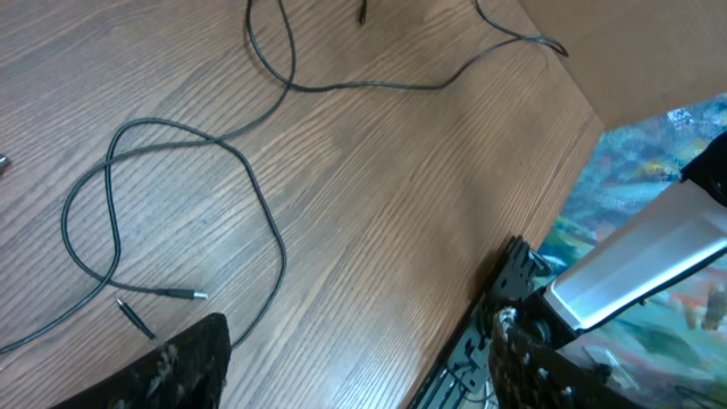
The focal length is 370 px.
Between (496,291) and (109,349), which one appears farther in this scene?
(496,291)

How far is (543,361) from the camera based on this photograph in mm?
71

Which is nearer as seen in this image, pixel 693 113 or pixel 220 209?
pixel 220 209

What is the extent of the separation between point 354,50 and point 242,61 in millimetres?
167

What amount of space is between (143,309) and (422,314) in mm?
341

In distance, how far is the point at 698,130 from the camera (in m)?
0.722

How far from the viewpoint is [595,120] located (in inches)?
31.32

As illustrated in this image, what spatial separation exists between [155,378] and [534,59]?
83.2 cm

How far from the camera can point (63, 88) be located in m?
0.374

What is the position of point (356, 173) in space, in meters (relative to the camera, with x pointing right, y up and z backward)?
(-0.012, 0.044, -0.509)

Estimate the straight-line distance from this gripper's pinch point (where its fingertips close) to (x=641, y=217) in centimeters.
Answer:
32.4

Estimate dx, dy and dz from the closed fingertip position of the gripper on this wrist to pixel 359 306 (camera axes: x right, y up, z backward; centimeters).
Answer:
(-0.6, -9.7, -38.2)

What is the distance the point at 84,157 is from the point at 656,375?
1752 millimetres

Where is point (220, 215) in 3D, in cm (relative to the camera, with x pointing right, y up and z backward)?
(-16.5, -1.2, -42.1)

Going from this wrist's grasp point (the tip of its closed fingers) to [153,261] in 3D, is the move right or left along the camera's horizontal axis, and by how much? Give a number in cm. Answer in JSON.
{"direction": "left", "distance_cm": 22.0}

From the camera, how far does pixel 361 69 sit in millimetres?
542

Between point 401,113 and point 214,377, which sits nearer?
point 214,377

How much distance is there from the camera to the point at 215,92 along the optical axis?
44.2 cm

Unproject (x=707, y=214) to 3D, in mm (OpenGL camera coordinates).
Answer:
(258, -7, -276)

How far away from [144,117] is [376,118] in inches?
11.57

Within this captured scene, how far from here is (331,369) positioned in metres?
0.447

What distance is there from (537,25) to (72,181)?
0.837m

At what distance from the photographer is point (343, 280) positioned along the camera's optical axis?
47.4cm

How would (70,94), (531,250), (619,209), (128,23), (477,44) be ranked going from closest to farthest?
(70,94) < (128,23) < (531,250) < (477,44) < (619,209)

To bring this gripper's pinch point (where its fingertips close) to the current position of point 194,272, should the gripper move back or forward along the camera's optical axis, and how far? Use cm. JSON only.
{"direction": "forward", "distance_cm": 30.4}

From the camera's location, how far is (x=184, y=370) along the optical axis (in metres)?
0.073

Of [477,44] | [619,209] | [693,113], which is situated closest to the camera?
[477,44]
